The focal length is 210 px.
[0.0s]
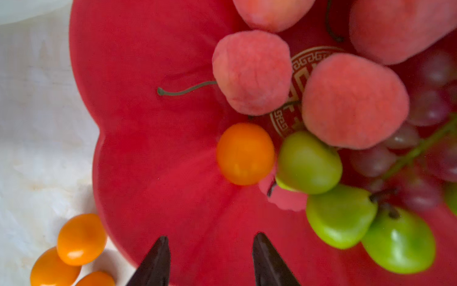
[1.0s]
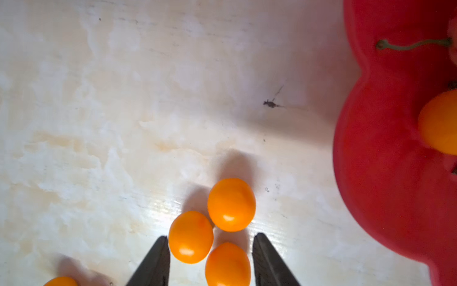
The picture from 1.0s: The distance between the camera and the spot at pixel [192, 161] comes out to one hundred sixty millimetres.
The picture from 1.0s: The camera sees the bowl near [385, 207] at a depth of one hundred twelve millimetres.
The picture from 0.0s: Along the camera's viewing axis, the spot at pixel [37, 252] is one hundred seventy-eight millimetres out.
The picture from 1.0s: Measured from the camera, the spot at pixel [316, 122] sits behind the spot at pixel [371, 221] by forty-one millimetres.
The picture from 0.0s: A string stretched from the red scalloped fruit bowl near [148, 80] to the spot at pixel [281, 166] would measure eighty-six millimetres.
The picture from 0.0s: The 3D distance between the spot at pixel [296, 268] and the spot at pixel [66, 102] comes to one hundred ninety-one millimetres.
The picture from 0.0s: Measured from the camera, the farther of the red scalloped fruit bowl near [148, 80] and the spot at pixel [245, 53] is the red scalloped fruit bowl near [148, 80].
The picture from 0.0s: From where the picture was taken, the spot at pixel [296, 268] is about one hundred twenty-nine millimetres away.
